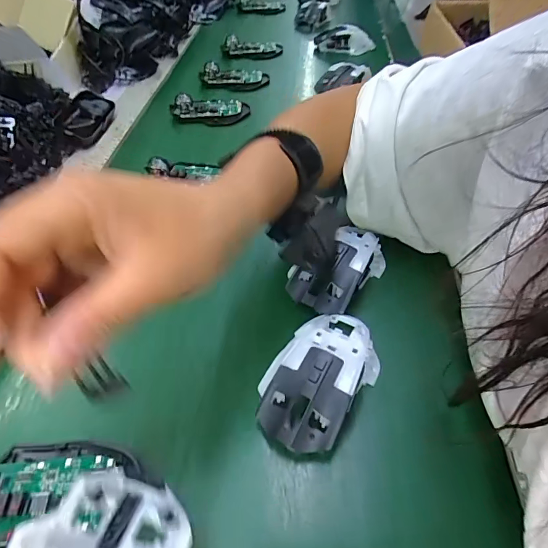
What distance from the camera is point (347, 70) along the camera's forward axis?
62.3 cm

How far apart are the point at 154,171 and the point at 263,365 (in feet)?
0.91

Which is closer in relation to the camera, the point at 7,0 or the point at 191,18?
the point at 7,0

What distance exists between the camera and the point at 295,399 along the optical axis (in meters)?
0.25

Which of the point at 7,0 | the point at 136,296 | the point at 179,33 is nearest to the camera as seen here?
the point at 136,296

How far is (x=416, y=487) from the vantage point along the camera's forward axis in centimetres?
28.5

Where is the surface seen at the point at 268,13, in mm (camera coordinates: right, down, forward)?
(-16, -693, 1030)

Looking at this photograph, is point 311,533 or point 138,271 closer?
point 138,271

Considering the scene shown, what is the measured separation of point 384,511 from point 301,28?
3.143 ft

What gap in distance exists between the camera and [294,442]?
0.24 meters

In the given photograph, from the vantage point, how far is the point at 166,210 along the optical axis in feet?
0.53

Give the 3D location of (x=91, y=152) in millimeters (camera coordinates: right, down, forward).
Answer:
(-246, -164, 519)

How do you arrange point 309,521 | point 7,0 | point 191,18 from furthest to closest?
point 191,18 > point 7,0 > point 309,521

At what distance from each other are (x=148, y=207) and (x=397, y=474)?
0.27 metres

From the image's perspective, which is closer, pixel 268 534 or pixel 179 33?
pixel 268 534

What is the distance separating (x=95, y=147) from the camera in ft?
1.73

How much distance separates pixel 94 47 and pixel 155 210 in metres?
0.69

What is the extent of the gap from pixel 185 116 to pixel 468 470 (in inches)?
21.69

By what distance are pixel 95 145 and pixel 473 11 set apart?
2.334ft

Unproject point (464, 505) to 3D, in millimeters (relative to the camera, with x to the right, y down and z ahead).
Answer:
(134, 163, 272)

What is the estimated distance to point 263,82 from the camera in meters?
0.68

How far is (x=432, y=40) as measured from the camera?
30.61 inches

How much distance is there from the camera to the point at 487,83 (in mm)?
230
